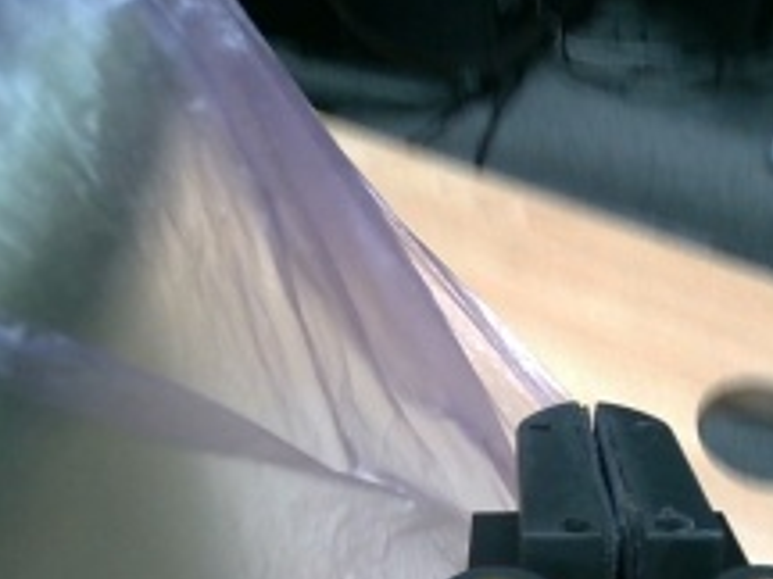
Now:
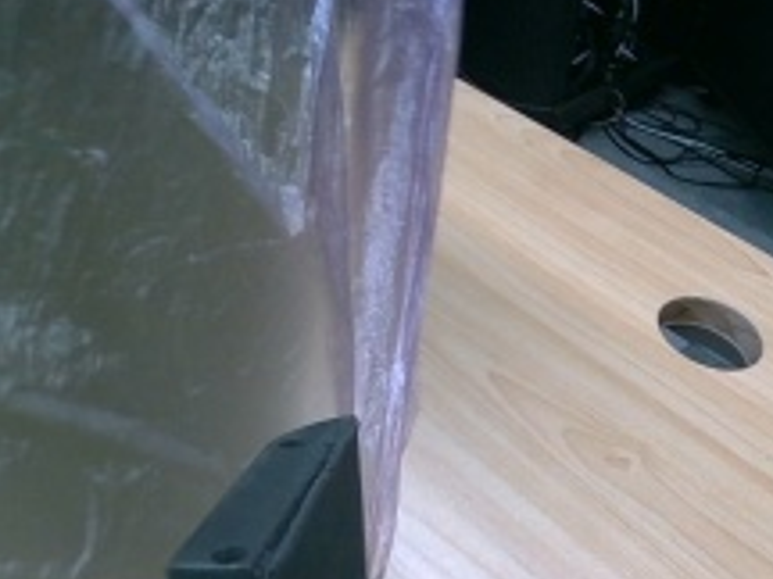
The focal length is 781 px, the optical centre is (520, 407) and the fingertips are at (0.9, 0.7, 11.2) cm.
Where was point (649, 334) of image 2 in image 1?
[694, 466]
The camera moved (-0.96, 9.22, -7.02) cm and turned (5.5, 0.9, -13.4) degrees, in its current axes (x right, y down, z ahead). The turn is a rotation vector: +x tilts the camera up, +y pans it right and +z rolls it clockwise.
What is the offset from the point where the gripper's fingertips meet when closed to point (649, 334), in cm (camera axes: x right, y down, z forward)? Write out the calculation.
In image 1: (694, 466)
Lens distortion: small
Without the rotation = (694, 466) rotated by (-5.5, -0.9, 13.4) degrees = (656, 579)
Disparity in y = 579 - 334 = 245 px
Pixels from centre = 579 - 407 = 172 px
Depth = (focal length * move down - pixels from centre * move ahead) / disparity = (781 * 9.22 - 172 * (-7.02)) / 245 = (7200.82 - (-1207.44)) / 245 = 8408.26 / 245 = 34.3 cm
Right of the camera = (x - centre x) * depth / focal length = (649 - 520) * 34.3 / 781 = 5.7 cm
Down from the camera = (y - centre y) * depth / focal length = (334 - 407) * 34.3 / 781 = -3.2 cm
Offset = (right, down, depth) - fingertips = (5.7, -3.2, 34.3) - (0.9, 0.7, 11.2) = (4.8, -3.9, 23.1) cm
Between the fingers? no
